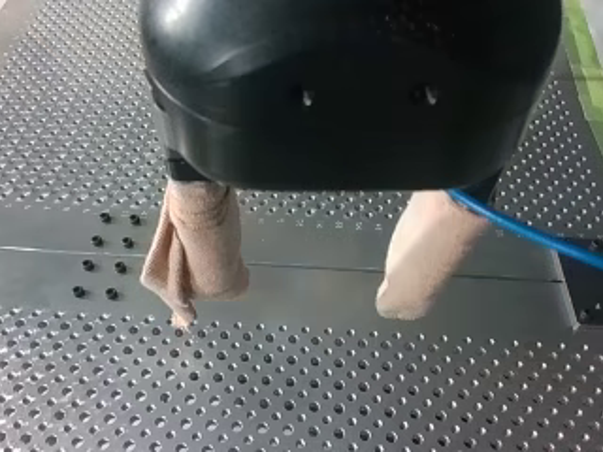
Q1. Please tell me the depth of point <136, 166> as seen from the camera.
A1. 63.8 centimeters

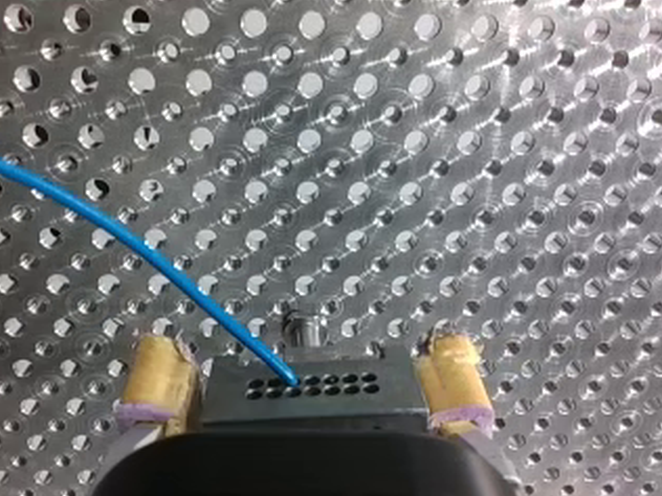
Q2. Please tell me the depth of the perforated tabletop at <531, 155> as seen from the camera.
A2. 29.2 centimeters

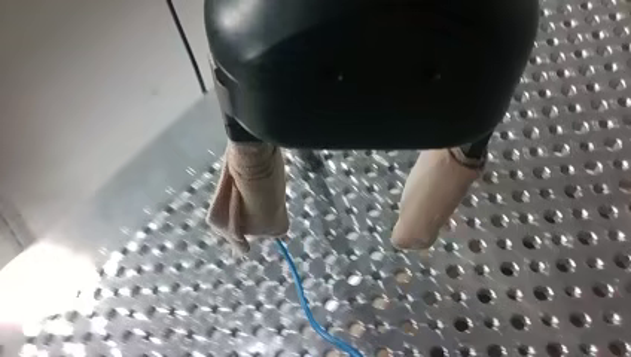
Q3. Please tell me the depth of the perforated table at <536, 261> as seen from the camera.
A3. 24.4 centimeters

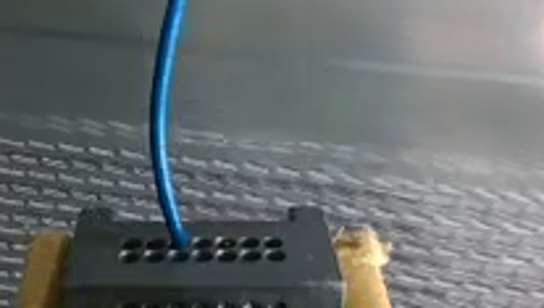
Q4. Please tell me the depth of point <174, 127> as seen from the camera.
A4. 50.0 centimeters

